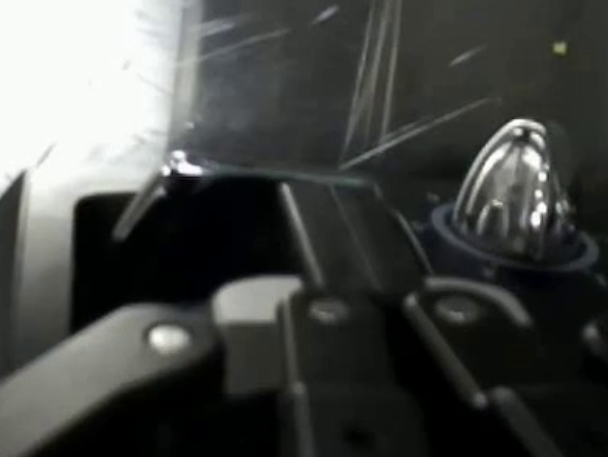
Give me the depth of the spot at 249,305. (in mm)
140 millimetres from the camera.
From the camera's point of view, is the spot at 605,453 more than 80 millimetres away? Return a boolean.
True
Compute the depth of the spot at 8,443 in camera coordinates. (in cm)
10.1 centimetres.
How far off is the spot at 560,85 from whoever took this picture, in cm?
I'd say 23.9 centimetres.
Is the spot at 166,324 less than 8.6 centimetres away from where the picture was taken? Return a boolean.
False
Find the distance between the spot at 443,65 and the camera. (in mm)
That's 232 millimetres.
